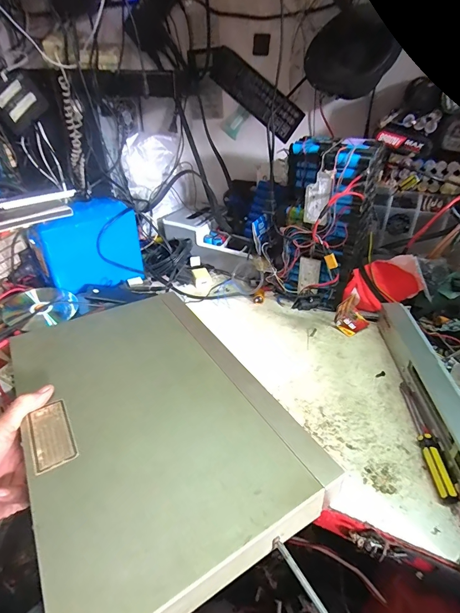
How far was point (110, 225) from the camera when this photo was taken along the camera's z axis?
0.64 meters

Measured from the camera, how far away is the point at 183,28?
0.72 m

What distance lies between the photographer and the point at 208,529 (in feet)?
0.95

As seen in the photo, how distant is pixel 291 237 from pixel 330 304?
0.16 meters

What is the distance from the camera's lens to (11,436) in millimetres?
364

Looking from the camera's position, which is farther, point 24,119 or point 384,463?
point 24,119

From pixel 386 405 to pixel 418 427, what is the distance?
4.5 centimetres

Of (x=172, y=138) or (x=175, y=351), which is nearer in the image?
(x=175, y=351)

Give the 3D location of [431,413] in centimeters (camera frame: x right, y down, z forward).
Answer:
(25.9, 13.8, 43.4)

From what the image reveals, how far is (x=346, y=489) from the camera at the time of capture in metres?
0.37

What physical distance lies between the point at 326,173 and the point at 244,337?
0.29 metres

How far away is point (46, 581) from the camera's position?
26.2 cm

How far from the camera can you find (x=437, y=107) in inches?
21.47

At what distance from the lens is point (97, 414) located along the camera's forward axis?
1.293ft

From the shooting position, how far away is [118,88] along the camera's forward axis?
74.8 cm

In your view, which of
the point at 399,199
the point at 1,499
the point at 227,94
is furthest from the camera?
the point at 227,94

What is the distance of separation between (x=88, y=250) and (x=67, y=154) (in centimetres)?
29.0

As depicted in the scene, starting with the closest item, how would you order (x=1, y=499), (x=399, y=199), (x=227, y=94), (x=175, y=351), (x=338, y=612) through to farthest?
(x=1, y=499) → (x=175, y=351) → (x=338, y=612) → (x=399, y=199) → (x=227, y=94)

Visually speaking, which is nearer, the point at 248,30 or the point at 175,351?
the point at 175,351

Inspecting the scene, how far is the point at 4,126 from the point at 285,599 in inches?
44.88

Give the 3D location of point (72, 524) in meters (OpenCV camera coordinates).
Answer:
(-0.137, 0.190, 0.294)

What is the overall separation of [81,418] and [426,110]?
0.69 m

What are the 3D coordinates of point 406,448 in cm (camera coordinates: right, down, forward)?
(21.7, 17.4, 41.4)
